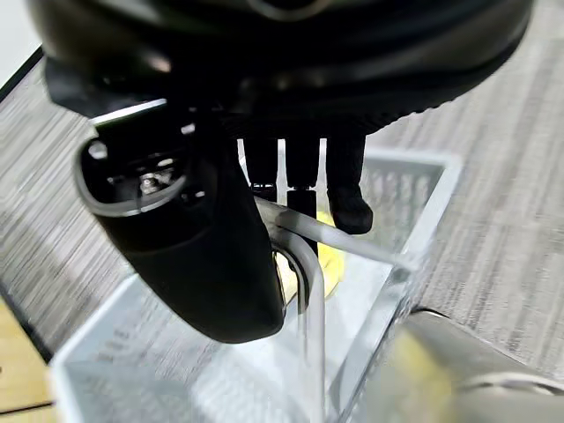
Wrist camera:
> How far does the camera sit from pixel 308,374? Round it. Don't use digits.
Fourteen centimetres
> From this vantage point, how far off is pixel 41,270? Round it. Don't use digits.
Ninety-nine centimetres
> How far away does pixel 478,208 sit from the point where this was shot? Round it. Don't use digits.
Sixty centimetres
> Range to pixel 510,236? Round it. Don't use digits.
Fifty-six centimetres
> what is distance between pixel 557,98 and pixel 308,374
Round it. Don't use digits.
Ninety-three centimetres
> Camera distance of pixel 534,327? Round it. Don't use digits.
Forty-eight centimetres
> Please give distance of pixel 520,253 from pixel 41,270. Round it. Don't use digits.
One hundred forty-five centimetres
